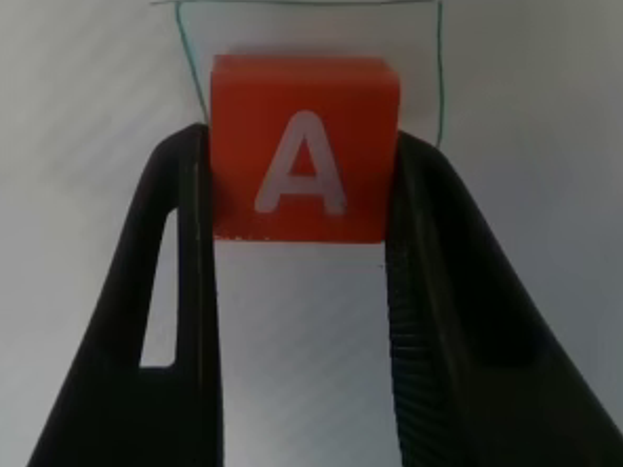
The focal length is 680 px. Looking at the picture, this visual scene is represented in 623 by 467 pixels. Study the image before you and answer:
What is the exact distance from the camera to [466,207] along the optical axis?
0.335ft

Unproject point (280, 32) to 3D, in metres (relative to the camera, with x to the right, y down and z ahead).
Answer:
(-0.006, -0.037, 0.123)

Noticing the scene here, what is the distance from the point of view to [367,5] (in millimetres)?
123

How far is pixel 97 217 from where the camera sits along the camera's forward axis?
13.6 cm

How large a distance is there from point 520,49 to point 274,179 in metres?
0.05

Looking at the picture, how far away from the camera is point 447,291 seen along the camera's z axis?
9.0cm

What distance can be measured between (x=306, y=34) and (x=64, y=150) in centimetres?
5.2

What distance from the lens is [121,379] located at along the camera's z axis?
7.7cm

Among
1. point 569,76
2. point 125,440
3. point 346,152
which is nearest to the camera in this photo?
point 125,440

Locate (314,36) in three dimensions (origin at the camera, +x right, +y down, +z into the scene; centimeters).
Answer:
(0.1, -3.6, 12.4)

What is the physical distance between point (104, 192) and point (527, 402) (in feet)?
0.29

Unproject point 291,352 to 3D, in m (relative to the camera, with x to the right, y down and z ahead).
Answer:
(-0.005, 0.026, 0.154)

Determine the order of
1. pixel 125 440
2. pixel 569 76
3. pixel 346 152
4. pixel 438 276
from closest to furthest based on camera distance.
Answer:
pixel 125 440, pixel 438 276, pixel 346 152, pixel 569 76

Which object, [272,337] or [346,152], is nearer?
[346,152]

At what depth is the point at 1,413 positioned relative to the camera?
155mm

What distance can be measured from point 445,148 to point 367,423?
6.9cm

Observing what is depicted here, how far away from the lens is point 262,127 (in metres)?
0.11

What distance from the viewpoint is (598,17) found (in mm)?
128

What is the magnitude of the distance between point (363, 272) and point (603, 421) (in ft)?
0.24

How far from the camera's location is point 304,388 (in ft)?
0.52

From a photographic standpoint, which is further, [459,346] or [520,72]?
[520,72]

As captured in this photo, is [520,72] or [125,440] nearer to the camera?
[125,440]
